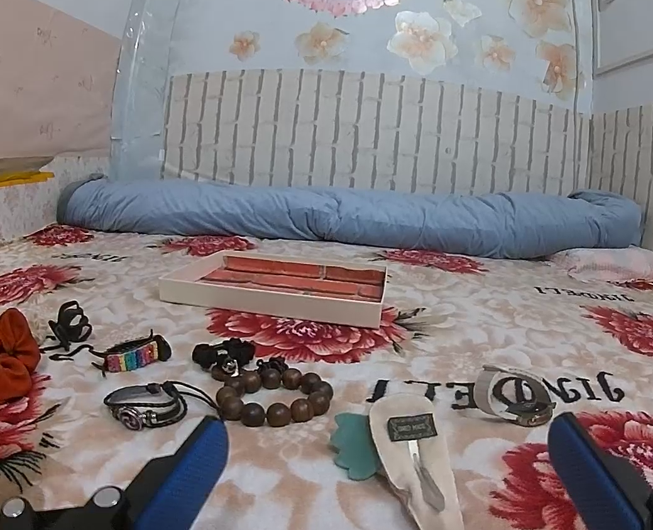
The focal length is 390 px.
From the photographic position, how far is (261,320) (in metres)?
0.51

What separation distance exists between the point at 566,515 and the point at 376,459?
128mm

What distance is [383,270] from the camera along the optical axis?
71.9cm

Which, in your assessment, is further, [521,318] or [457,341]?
[521,318]

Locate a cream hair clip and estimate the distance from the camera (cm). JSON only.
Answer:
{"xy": [424, 475], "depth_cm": 20.1}

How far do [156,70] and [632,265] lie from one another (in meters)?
1.96

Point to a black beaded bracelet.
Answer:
(222, 358)

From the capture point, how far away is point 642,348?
42.9 centimetres

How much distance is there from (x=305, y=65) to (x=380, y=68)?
0.988 feet

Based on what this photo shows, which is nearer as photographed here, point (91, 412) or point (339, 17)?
point (91, 412)

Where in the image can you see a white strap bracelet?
[511,392]

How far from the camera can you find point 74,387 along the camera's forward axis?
29.5 centimetres

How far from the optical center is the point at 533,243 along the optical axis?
102.7cm

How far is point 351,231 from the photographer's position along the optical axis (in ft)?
3.60

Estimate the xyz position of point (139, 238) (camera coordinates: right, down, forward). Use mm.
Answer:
(-563, -87, 1068)

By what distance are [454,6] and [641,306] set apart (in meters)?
1.38

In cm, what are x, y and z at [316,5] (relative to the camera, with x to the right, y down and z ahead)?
(-8.7, -109.3, 136.5)

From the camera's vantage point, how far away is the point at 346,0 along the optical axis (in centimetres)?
135.2

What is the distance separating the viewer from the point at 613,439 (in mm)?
233

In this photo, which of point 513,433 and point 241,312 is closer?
point 513,433
